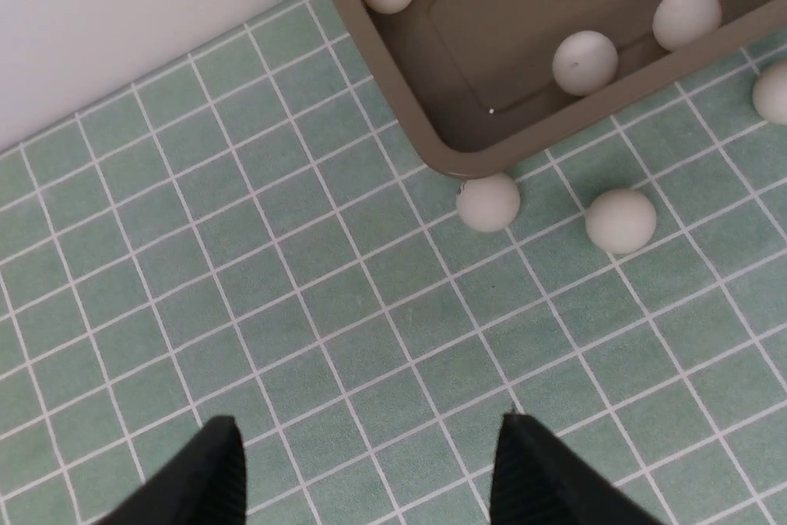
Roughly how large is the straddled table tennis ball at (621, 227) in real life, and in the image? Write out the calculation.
Actual span: about 3.9 cm
Opposite edges: (621, 188), (621, 253)
Apparent span = 253 - 188 = 65 px
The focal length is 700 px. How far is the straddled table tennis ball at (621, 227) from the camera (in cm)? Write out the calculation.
Distance from the camera = focal length * actual span / apparent span = 700 * 3.9 / 65 = 42.0 cm
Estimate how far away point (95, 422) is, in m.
0.476
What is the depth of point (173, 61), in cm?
53.3
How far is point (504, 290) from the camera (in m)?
0.455
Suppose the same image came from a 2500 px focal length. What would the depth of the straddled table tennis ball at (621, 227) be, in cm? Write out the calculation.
Distance from the camera = focal length * actual span / apparent span = 2500 * 3.9 / 65 = 150.0 cm
